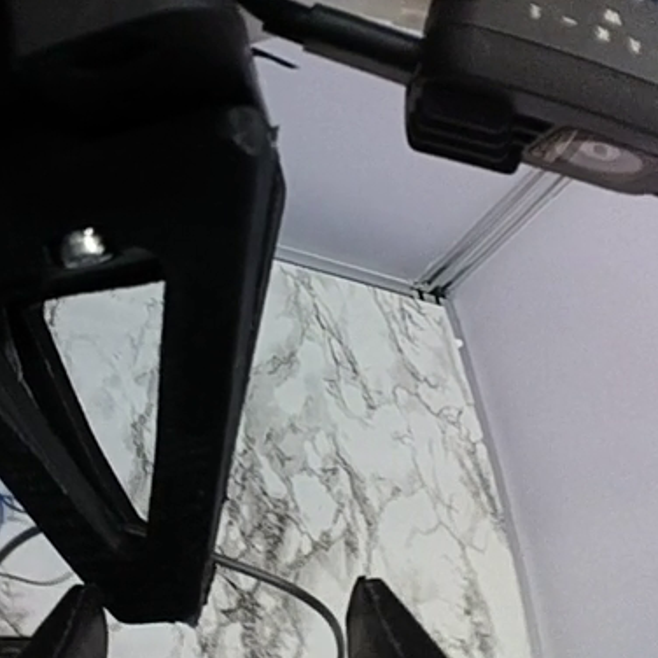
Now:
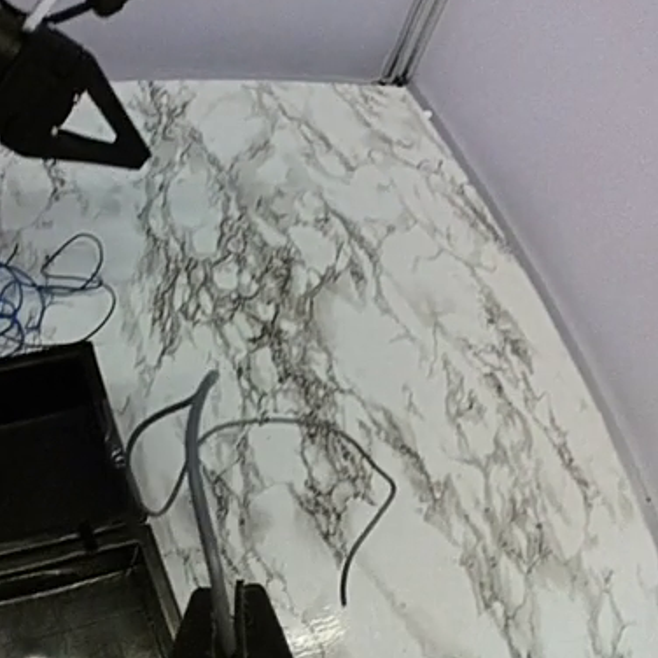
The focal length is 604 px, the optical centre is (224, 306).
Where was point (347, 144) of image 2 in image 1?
[374, 373]
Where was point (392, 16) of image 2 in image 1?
[456, 226]
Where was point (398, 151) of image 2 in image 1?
[422, 391]
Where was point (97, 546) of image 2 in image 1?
out of view
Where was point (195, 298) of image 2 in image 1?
hidden
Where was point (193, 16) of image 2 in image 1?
hidden
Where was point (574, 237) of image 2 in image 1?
[574, 537]
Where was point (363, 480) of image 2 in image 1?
out of view
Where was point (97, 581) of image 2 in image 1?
out of view
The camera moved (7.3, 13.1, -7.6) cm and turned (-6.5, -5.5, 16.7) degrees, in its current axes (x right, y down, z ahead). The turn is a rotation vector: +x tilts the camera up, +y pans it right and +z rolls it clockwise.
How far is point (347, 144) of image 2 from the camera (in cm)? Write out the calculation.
Same point in image 1: (374, 373)
Lens distortion: too large to triangulate
Estimated depth: about 66.2 cm
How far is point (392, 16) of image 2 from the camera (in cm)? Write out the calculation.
Same point in image 1: (456, 226)
Lens distortion: too large to triangulate
Estimated depth: about 74.6 cm
